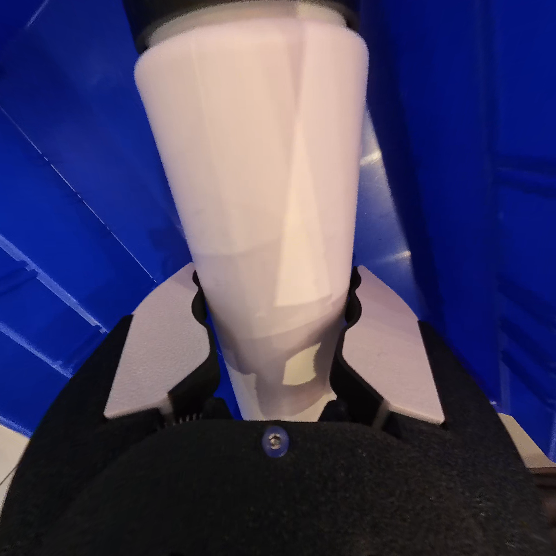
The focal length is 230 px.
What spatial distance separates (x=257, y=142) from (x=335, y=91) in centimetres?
2.4

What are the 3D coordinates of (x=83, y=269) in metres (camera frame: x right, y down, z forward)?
(-0.114, -0.005, 0.136)

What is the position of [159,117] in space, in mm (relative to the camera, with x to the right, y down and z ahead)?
(-34, -45, 66)

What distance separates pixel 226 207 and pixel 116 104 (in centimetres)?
10.6

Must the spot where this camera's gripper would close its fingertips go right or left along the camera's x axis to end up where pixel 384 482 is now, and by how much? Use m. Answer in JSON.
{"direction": "right", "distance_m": 0.021}

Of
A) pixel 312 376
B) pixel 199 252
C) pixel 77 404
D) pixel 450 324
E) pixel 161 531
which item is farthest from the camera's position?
pixel 450 324

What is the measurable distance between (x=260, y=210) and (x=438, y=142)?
0.258 ft

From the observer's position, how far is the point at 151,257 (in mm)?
166

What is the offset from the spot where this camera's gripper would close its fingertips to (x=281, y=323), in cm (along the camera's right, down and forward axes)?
(0.2, 2.6, -5.2)

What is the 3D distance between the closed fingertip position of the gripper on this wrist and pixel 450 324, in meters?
0.120

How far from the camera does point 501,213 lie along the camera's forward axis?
7.8 centimetres

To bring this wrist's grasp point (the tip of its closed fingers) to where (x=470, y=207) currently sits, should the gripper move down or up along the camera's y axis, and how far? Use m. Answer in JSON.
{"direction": "up", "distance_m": 0.019}

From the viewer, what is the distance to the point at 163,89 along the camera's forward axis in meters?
0.060

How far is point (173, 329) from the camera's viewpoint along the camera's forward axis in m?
0.081

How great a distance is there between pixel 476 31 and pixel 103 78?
5.91 inches

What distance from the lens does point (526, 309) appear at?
0.085 metres

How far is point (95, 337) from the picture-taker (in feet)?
0.436

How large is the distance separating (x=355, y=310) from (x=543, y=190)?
0.206 ft

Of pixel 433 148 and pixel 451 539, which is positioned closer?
pixel 451 539

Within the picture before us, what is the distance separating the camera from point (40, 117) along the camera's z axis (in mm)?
125

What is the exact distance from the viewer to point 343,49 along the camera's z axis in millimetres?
58

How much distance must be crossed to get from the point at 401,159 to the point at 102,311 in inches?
7.31

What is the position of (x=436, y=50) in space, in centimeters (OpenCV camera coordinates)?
(5.0, -7.2, 7.4)

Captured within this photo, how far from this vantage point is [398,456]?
0.048 metres

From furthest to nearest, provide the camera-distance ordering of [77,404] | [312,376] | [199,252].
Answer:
1. [312,376]
2. [199,252]
3. [77,404]

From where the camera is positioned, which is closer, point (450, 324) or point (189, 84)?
point (189, 84)

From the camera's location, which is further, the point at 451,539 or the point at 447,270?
the point at 447,270
